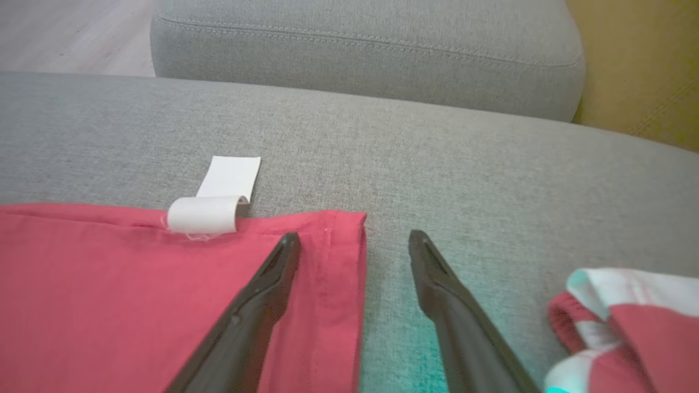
The actual distance between the spot at (333, 140) and the crumpled red-and-white cloth located at (628, 322) is close to 14.7 centimeters.
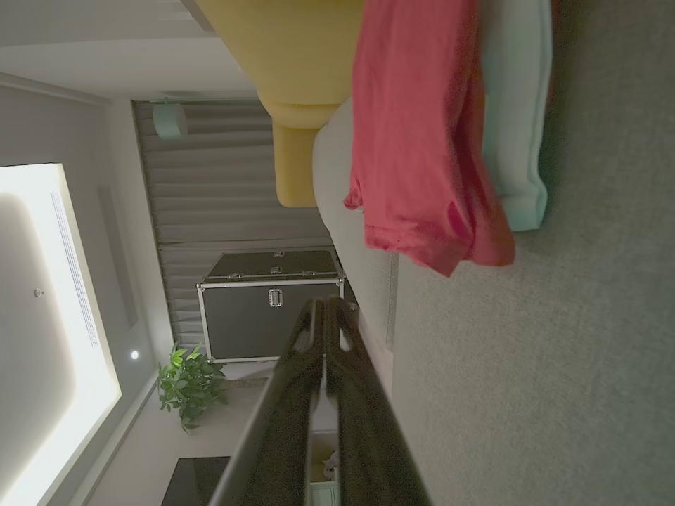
The actual distance between the dark flight case located at (272, 301) and the spot at (83, 174) is close to 196.2 centimeters.
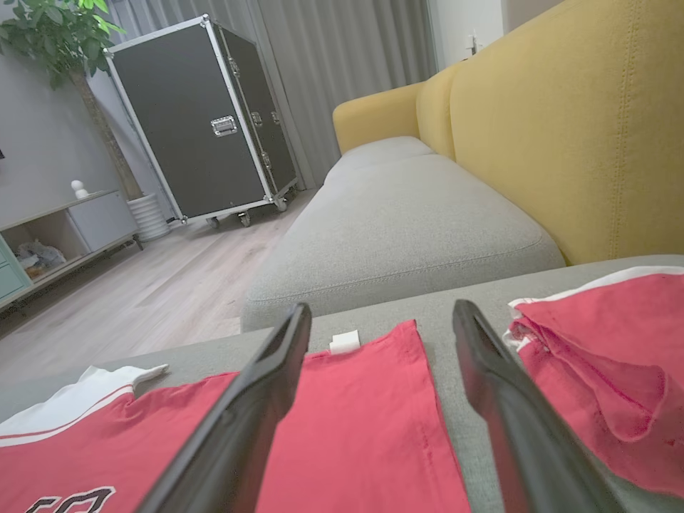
The actual distance between the hem located at (363, 420) and the spot at (610, 20) is close to 53.7 centimeters.
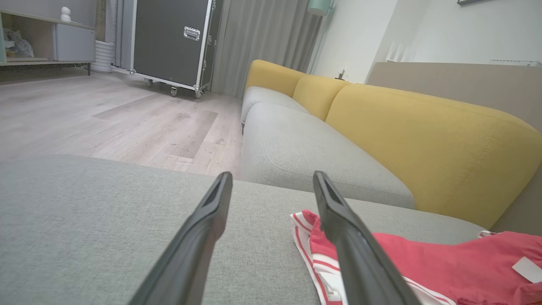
The actual distance between the black case located at (169, 38) and the garment located at (445, 263) is close to 263.6 centimeters.
